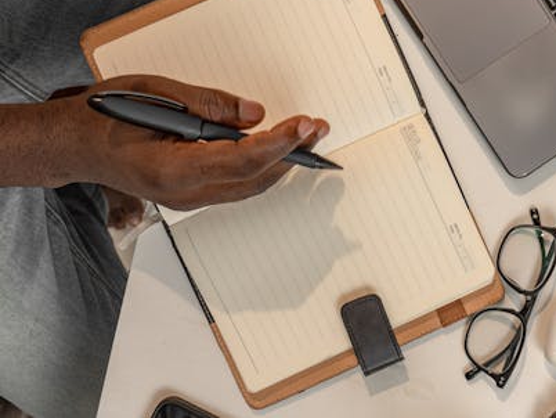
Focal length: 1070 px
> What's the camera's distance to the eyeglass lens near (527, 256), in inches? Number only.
29.9
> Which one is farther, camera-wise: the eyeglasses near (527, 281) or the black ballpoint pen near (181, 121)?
eyeglasses
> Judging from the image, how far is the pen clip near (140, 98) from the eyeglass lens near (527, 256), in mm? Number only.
292
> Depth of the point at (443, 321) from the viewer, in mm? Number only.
753
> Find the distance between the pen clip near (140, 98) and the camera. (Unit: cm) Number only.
66.6
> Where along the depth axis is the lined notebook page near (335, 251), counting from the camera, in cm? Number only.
73.5
